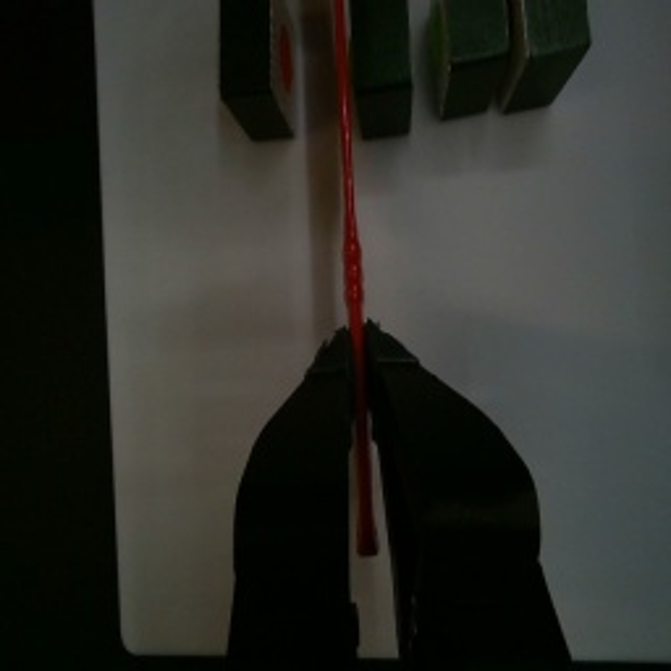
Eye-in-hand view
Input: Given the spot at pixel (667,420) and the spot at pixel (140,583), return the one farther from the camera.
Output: spot at pixel (140,583)
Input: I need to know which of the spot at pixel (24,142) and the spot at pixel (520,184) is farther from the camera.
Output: spot at pixel (24,142)
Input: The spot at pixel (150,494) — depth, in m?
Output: 0.202
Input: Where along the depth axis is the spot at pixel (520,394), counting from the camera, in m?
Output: 0.182
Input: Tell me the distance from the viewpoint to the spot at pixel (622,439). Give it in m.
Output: 0.176
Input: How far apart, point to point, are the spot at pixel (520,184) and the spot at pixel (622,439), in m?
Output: 0.094
